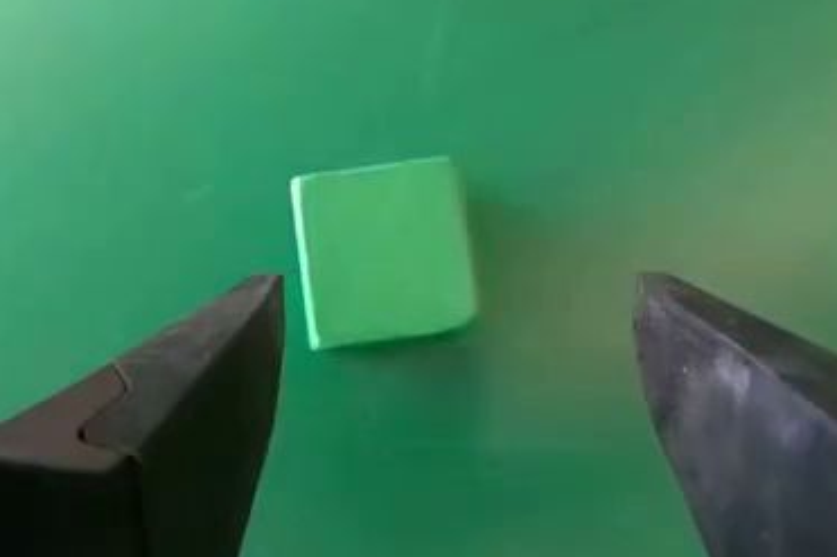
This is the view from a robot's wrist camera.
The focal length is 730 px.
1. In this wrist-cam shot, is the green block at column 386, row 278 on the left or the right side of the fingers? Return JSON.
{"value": "left"}
